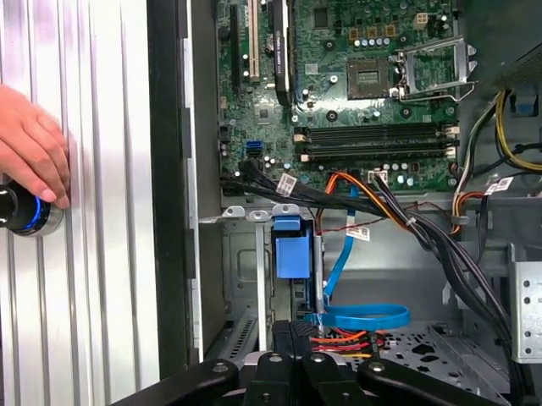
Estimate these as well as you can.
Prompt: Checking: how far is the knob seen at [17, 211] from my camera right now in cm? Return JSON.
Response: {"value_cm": 35.8}

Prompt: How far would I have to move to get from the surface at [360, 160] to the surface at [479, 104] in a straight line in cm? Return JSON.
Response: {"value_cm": 13.8}

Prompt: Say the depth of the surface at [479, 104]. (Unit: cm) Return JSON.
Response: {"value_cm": 34.4}

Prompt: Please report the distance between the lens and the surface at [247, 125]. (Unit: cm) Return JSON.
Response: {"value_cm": 36.0}

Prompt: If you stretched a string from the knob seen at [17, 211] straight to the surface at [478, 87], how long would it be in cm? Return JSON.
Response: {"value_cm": 48.5}

